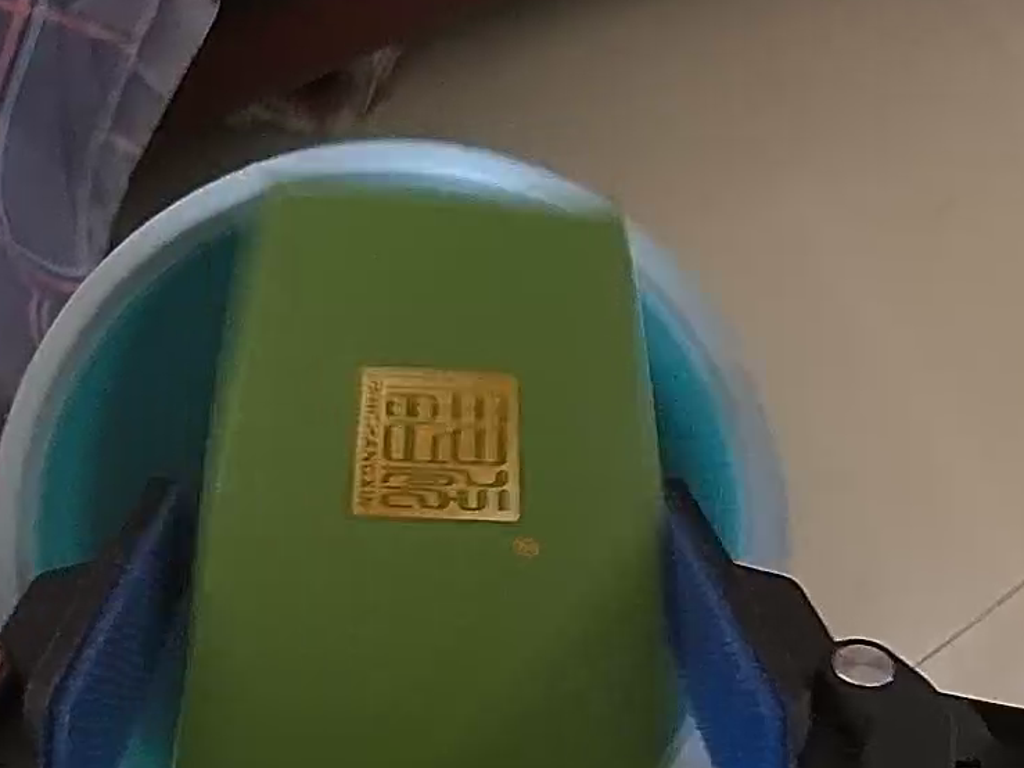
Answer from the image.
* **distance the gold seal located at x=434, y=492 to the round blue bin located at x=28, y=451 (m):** 0.18
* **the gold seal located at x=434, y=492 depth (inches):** 4
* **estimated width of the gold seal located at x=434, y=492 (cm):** 2
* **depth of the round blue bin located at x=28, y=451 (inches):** 9
